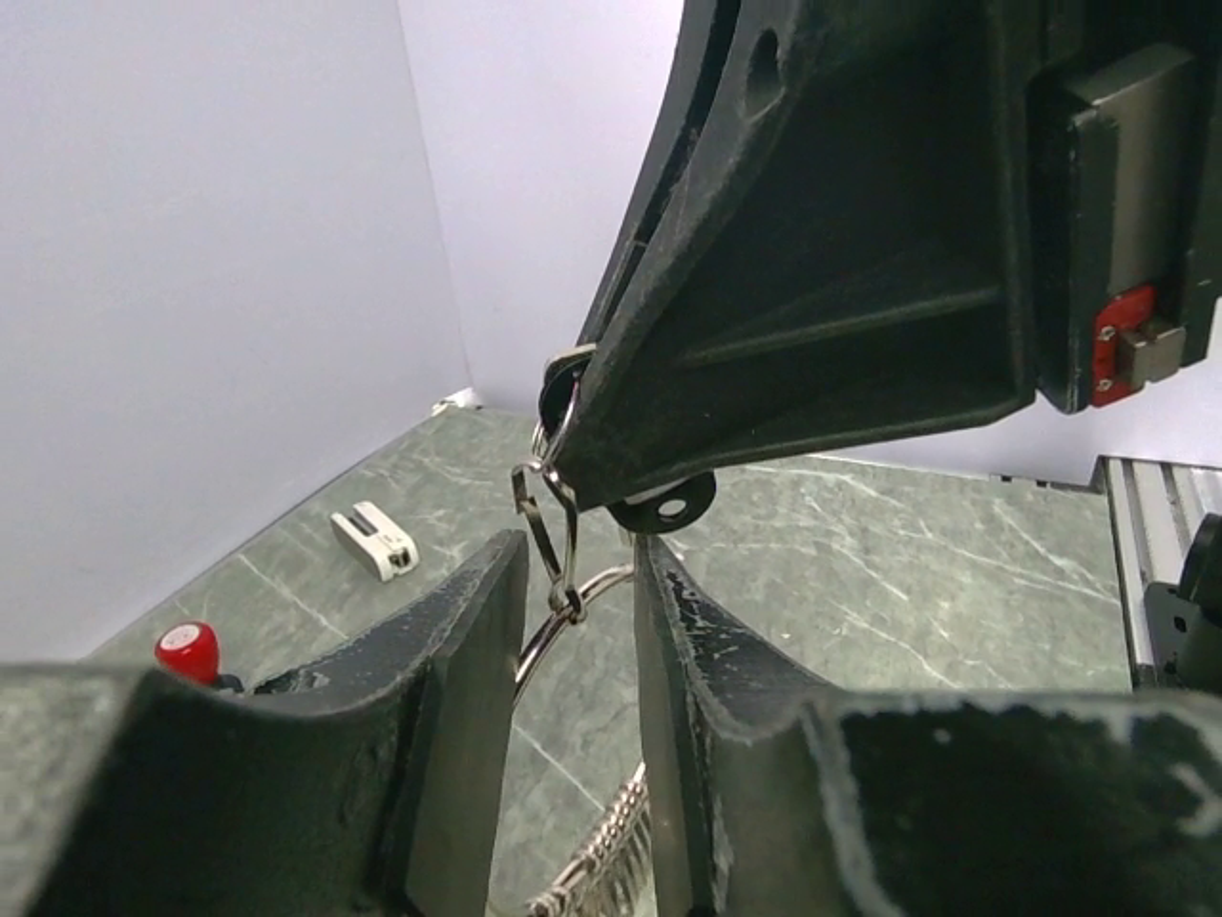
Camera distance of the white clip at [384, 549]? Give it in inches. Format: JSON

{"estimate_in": 24.6}

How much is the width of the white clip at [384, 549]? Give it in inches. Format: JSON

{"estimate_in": 1.7}

